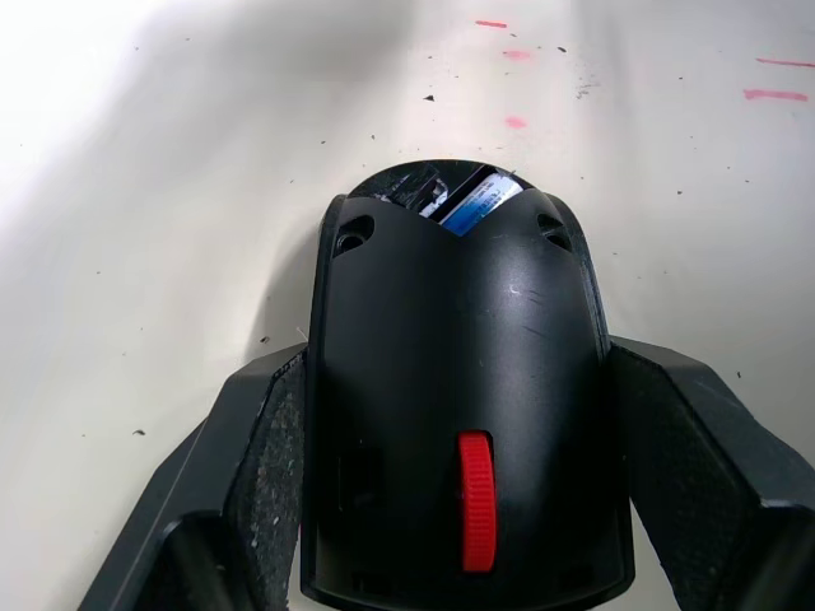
> How long is the red scroll wheel at its longest point in inches?
Around 0.8 inches.
> What depth does the camera see the red scroll wheel at in inches?
Around 3.1 inches.
